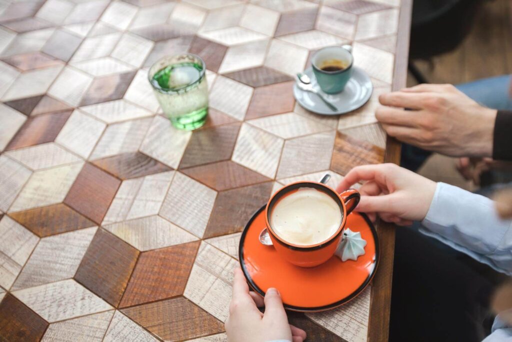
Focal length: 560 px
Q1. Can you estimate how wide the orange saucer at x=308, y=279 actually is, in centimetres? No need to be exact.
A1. 16 centimeters.

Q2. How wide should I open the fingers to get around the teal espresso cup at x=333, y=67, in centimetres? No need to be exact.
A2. 6 centimeters.

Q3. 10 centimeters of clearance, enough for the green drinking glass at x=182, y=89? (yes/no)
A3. Yes.

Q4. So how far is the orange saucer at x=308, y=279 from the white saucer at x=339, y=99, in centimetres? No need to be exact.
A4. 30 centimeters.

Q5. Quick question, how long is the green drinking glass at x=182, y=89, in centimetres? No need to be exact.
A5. 11 centimeters.

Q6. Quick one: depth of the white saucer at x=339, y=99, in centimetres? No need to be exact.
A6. 83 centimeters.

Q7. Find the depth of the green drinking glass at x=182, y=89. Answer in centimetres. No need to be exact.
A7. 78 centimeters.

